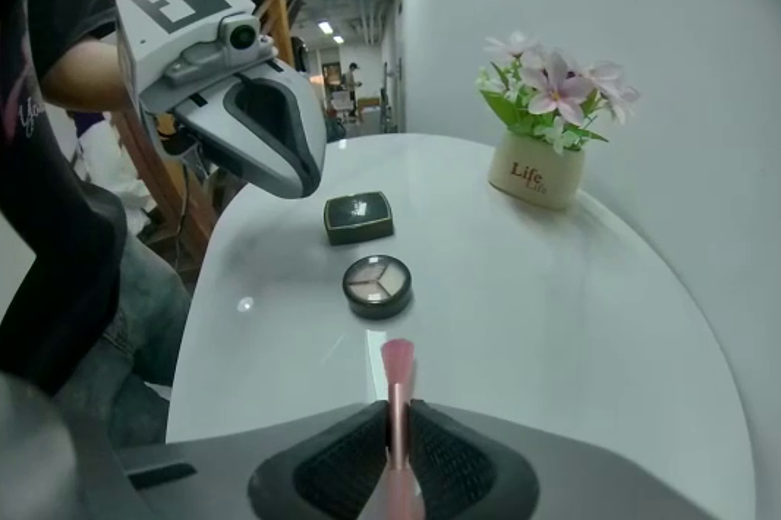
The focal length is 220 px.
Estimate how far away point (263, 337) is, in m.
0.14
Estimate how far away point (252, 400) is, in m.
0.12
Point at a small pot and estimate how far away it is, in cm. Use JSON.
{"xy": [528, 170], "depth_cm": 22.7}
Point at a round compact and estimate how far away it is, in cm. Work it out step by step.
Position in the image: (378, 281)
Edges: (343, 287), (411, 287)
Size in pixels = 411 − 343 = 68 px
Actual size ≈ 4.6 cm
Distance = focal length × actual size / size in pixels = 220 × 4.6 / 68 = 14.9 cm
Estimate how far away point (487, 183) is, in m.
0.29
